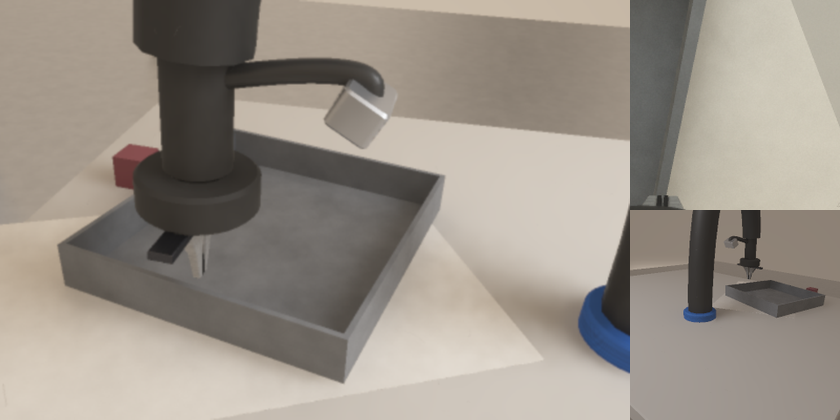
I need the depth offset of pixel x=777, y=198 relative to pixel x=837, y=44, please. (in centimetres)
3.2 centimetres.

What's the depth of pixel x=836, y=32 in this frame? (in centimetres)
18.3 centimetres.

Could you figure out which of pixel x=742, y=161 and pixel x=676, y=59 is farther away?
Pixel x=742, y=161.

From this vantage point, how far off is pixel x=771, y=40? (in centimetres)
18.1 centimetres.

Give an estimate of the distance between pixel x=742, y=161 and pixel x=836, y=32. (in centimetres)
7.8 centimetres.

